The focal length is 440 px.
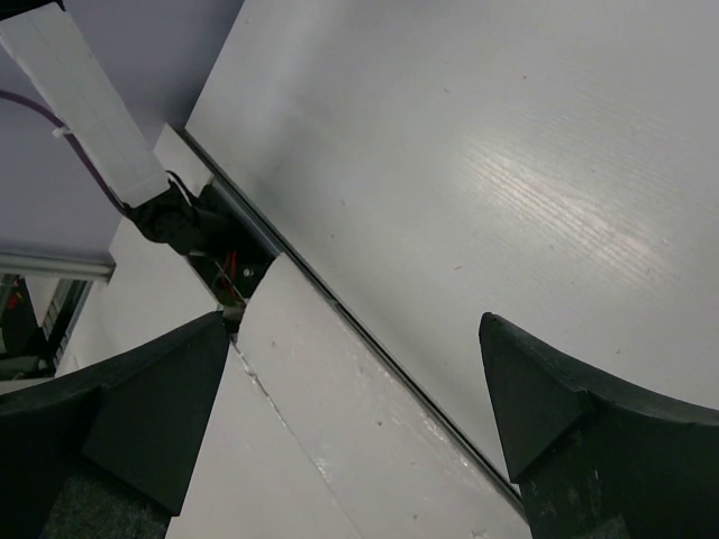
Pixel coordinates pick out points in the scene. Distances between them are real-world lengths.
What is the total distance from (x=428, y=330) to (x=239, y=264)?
28.9cm

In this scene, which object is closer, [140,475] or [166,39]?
[140,475]

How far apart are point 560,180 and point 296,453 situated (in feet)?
1.297

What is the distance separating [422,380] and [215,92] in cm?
55.8

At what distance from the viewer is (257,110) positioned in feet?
2.033

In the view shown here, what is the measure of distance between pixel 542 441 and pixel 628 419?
0.035 metres

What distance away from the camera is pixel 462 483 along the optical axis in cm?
37.4

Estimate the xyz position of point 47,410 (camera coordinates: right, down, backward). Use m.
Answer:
(-0.051, 0.023, -0.069)

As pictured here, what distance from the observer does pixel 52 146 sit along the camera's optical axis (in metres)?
0.668

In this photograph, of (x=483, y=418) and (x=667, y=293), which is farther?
(x=483, y=418)

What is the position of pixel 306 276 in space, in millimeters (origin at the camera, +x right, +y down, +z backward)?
(-74, 12, -518)

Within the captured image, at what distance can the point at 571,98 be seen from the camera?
1.193 feet

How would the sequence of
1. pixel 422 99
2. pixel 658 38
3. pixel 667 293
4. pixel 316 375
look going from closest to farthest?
pixel 667 293 → pixel 658 38 → pixel 422 99 → pixel 316 375

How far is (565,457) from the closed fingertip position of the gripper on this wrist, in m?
0.081

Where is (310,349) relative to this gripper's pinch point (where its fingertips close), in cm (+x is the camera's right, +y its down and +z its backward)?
(-6.0, 7.5, -34.7)

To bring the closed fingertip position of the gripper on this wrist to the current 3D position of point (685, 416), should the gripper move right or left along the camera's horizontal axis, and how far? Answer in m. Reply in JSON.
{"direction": "right", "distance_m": 0.053}

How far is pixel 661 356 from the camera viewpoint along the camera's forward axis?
0.999 ft

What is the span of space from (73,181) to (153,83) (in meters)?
0.207

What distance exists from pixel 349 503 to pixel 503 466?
17.1 centimetres

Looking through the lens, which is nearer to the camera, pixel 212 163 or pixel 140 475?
pixel 140 475

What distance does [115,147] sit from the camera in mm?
431

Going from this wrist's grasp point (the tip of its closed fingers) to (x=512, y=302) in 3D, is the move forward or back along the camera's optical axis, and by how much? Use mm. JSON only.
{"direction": "forward", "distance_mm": 223}

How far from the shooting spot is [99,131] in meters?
0.416

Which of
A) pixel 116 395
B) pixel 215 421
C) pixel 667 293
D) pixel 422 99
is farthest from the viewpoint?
pixel 215 421

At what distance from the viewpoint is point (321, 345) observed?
0.487 meters

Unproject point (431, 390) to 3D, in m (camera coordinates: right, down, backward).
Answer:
(0.058, 0.115, -0.408)

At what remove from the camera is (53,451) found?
2.70 inches
